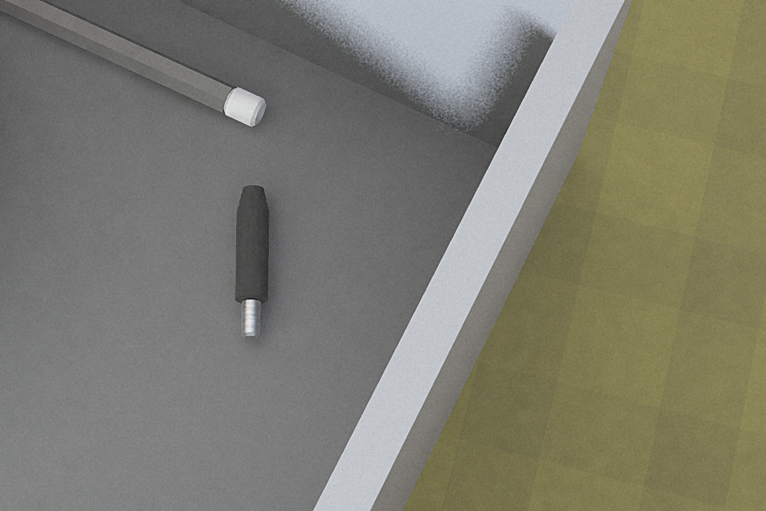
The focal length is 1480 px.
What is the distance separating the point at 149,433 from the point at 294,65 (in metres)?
0.118

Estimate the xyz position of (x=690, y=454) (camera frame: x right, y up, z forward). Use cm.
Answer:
(8.5, -5.5, 40.9)

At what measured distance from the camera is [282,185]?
43.0 cm

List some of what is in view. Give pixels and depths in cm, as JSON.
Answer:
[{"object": "plug", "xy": [252, 258], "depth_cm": 41.3}]

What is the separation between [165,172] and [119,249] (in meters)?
0.027

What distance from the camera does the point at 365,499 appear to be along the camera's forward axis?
28.5 centimetres

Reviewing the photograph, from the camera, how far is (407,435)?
0.948 feet

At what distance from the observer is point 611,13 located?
0.318 meters

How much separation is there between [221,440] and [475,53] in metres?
0.126

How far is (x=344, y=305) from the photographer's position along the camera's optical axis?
1.374ft

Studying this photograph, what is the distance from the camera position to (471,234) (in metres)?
0.302

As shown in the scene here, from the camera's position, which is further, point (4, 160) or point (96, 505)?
point (4, 160)

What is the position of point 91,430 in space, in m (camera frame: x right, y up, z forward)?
(-0.080, -0.048, 0.407)

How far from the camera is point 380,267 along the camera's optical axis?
1.386 feet

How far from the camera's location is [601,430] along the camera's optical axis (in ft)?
1.349

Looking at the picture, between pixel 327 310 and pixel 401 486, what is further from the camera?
pixel 327 310

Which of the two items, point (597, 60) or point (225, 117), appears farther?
point (225, 117)
